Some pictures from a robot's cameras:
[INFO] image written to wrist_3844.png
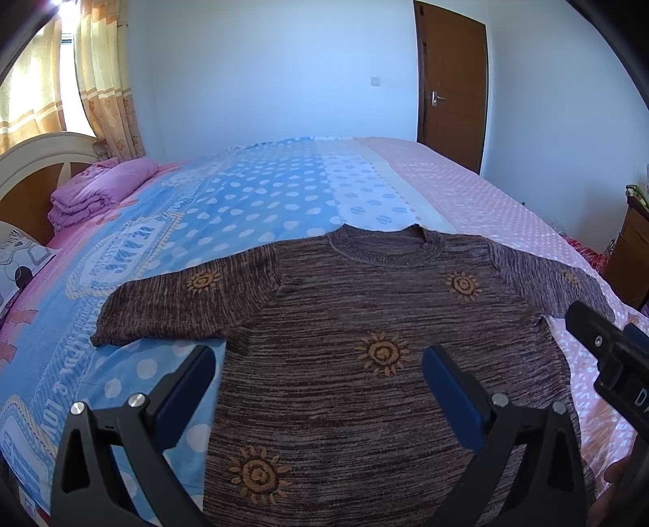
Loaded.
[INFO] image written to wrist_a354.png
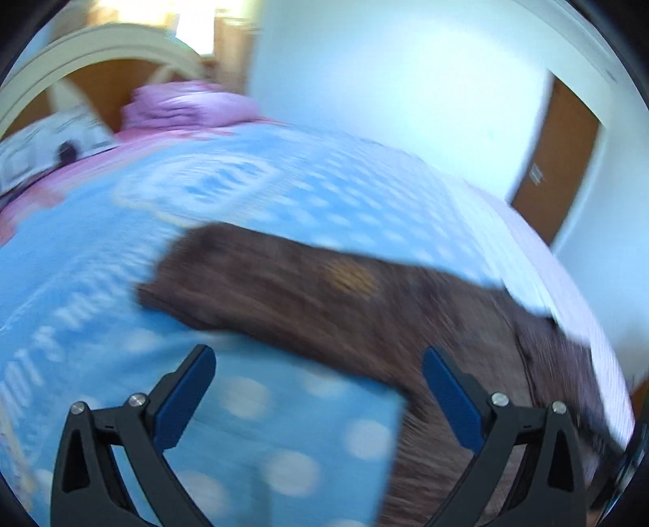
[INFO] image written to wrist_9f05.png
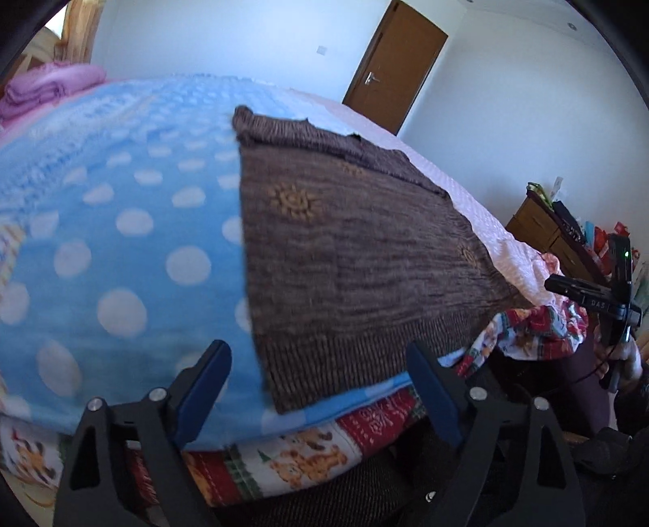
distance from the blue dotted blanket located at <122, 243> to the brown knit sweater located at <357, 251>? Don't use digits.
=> twenty centimetres
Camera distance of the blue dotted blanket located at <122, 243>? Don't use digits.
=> thirteen centimetres
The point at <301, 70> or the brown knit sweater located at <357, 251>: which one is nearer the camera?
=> the brown knit sweater located at <357, 251>
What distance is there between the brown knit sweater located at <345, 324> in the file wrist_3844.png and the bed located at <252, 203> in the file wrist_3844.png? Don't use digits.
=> forty-two centimetres
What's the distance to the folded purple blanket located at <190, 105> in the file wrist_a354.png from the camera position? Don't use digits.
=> sixty-eight centimetres
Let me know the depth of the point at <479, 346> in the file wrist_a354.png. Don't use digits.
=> twenty-one centimetres
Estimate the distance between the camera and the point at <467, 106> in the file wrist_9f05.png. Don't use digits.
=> one hundred seventy-eight centimetres
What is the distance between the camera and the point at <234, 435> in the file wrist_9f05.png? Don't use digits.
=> eleven centimetres
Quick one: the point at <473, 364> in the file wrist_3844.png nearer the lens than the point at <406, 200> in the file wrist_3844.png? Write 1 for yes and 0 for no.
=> 1
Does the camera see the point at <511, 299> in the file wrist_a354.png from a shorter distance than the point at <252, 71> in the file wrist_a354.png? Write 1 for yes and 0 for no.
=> 1
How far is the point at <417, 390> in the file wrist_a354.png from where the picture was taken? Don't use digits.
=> sixteen centimetres
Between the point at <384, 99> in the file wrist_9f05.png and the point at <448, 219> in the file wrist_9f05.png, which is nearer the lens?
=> the point at <448, 219> in the file wrist_9f05.png
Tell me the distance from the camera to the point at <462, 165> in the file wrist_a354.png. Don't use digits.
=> one hundred seventy-seven centimetres
